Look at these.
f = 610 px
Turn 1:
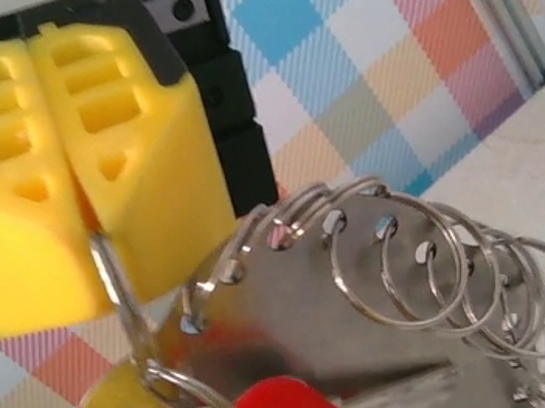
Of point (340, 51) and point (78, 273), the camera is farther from point (340, 51).
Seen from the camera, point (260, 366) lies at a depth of 10.3 cm.
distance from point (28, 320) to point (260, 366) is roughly 3.9 cm
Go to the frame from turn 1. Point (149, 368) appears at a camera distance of 8.9 cm.
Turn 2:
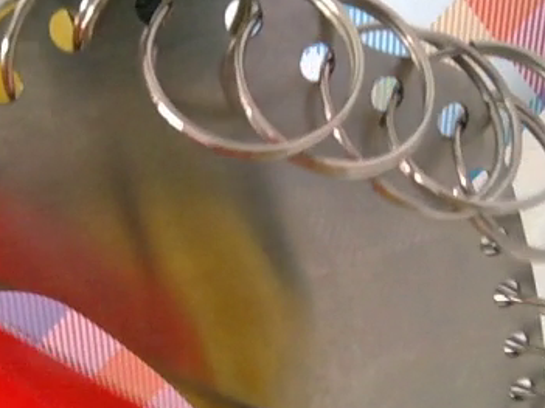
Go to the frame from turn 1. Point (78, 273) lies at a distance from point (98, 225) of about 0.7 cm.
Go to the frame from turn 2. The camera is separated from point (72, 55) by 7.8 cm.
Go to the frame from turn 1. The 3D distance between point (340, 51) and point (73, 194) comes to 77.1 cm.
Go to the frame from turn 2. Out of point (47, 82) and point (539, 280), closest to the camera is point (47, 82).
